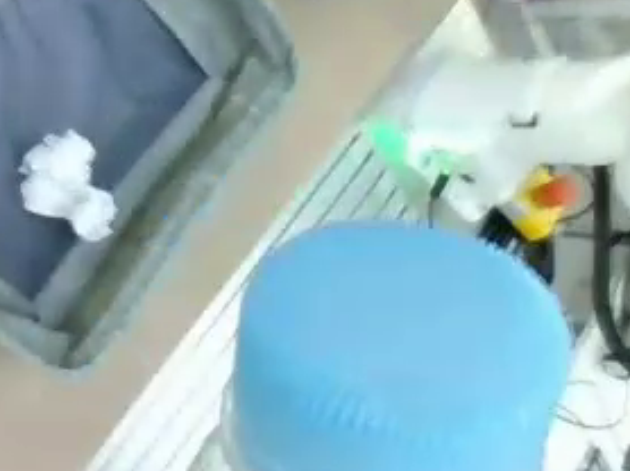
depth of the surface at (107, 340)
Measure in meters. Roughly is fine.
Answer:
Depth: 0.49 m.
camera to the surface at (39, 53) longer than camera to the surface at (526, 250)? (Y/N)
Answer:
N
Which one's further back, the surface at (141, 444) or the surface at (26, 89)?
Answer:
The surface at (141, 444) lies farther out.
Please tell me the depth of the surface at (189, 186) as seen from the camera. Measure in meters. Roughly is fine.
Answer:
The camera is 0.54 m from the surface at (189, 186).
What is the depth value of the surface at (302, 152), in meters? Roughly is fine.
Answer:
It's roughly 0.68 m from the lens.
